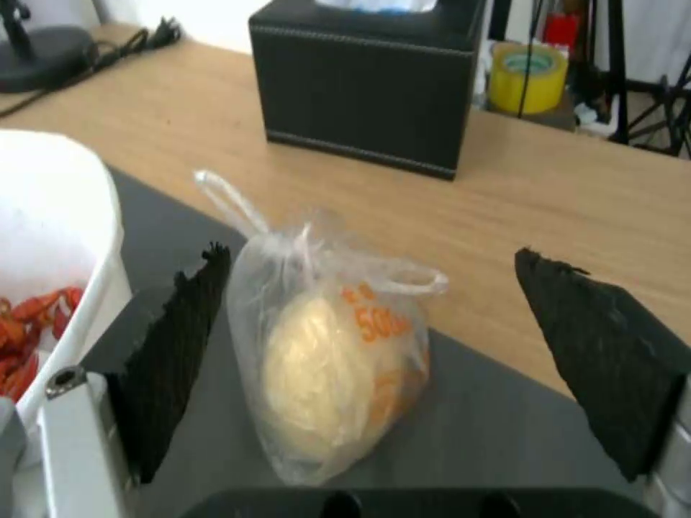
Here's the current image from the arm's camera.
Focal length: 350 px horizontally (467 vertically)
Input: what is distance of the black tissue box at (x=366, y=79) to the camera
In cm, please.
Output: 30.6 centimetres.
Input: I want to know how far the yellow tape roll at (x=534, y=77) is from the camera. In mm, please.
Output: 602 millimetres.
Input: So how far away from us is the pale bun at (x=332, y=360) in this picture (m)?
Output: 0.169 metres.
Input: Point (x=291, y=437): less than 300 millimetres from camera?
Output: Yes.
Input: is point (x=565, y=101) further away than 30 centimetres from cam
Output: Yes.
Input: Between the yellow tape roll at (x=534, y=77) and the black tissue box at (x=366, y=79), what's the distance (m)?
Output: 0.440 metres.
